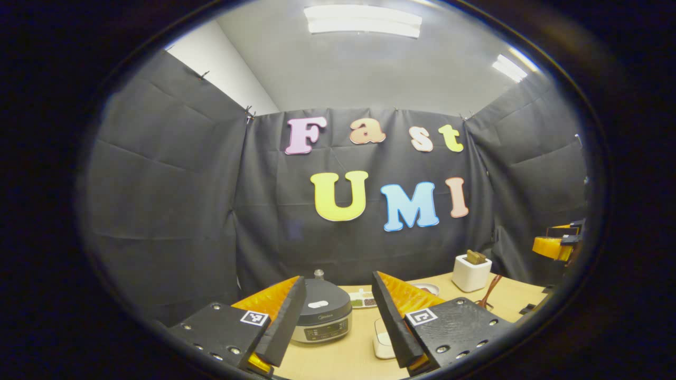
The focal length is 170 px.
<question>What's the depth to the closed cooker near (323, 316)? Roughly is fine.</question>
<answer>about 12 inches</answer>
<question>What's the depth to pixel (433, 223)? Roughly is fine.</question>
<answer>about 37 inches</answer>
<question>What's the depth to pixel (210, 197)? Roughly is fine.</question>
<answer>about 30 inches</answer>
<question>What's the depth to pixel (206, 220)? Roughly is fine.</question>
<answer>about 28 inches</answer>
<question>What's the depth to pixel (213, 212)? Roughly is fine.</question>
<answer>about 31 inches</answer>
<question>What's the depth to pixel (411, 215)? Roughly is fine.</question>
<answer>about 38 inches</answer>
